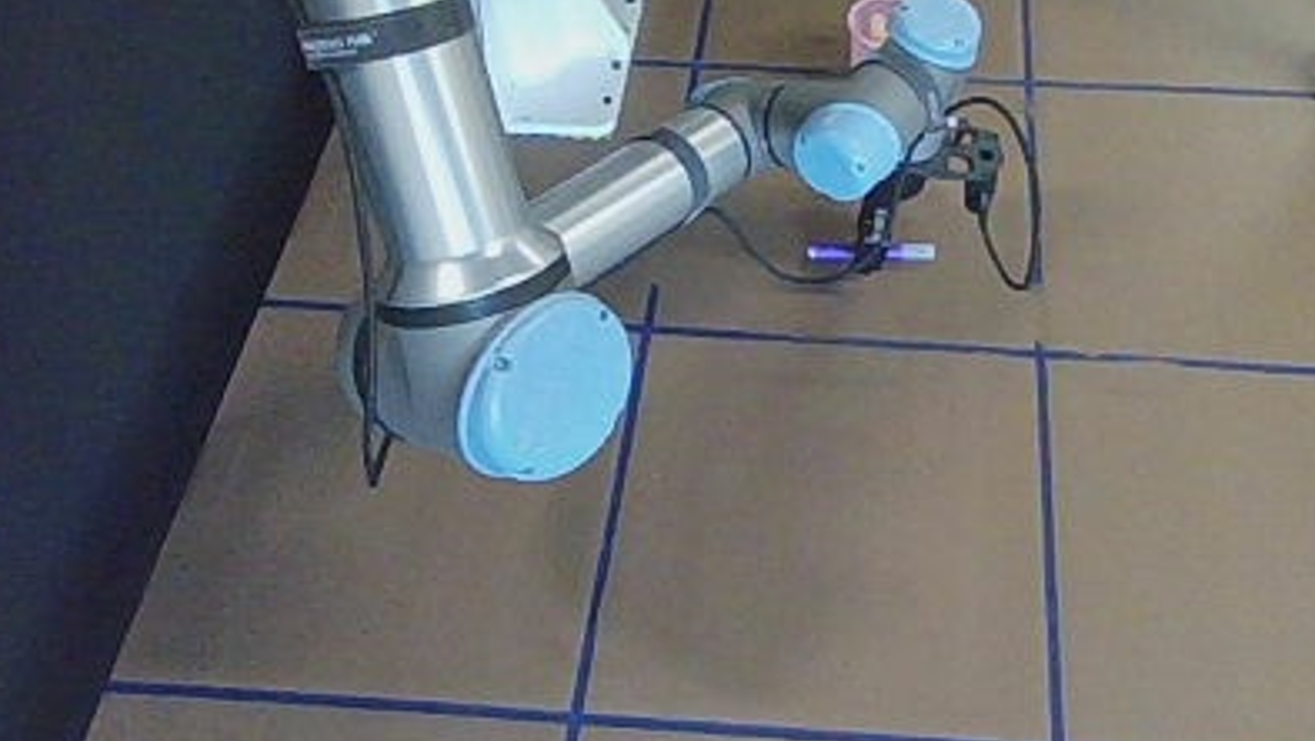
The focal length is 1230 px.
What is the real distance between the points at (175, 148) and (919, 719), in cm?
92.1
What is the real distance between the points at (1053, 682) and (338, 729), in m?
0.596
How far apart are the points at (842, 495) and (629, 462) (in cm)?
20.4
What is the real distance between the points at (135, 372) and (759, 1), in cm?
83.5
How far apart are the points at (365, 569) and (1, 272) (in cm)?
37.6
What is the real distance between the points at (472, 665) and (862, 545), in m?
0.354
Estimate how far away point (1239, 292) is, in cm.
128.8
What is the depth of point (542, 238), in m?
0.729
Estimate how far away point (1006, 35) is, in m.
1.514
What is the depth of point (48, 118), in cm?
101.6
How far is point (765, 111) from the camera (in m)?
1.035
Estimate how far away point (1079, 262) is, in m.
1.309
